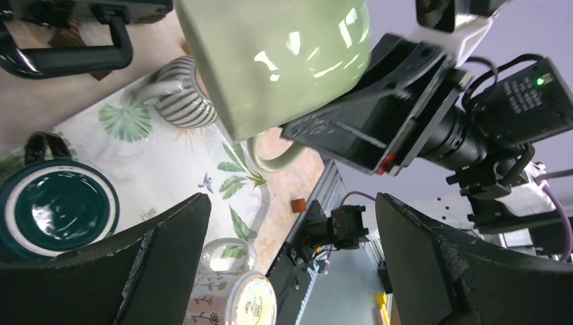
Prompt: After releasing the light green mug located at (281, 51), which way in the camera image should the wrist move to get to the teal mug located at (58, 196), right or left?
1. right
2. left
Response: 2.

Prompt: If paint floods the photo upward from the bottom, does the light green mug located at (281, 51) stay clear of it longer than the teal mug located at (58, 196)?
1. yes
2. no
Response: 1.

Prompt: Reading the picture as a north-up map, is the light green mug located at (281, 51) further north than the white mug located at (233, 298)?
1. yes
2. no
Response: 1.

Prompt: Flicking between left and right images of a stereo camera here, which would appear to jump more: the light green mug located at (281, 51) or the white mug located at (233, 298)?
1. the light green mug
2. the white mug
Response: 1.

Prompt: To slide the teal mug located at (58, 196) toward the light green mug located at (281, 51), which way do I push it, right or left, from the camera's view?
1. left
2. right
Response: 2.

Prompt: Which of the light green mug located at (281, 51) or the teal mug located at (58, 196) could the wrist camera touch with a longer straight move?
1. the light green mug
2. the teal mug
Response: 2.

